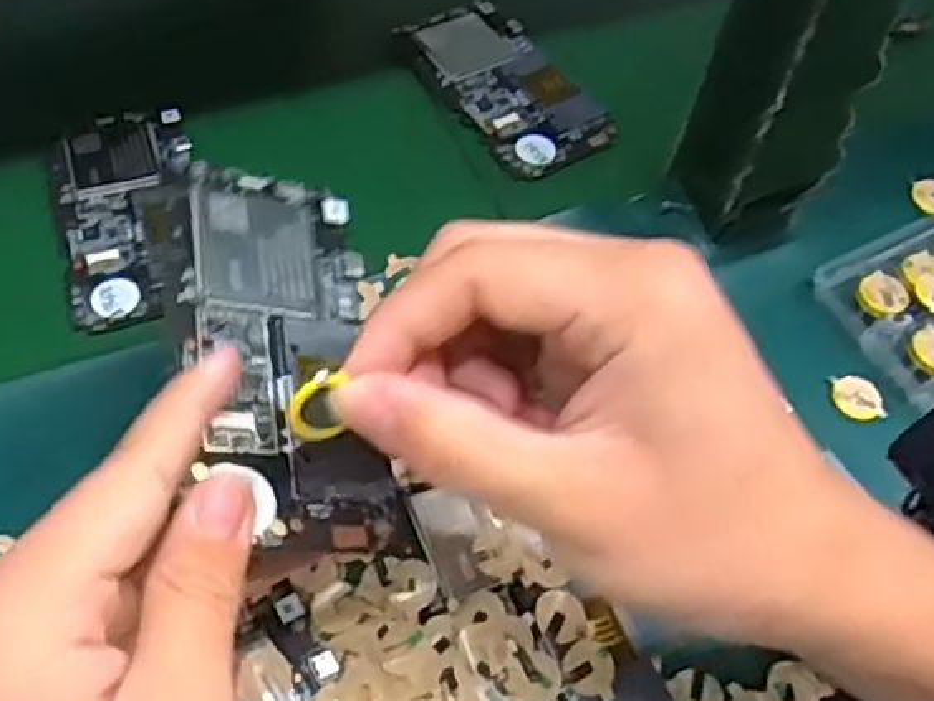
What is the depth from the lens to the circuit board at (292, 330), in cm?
30.3
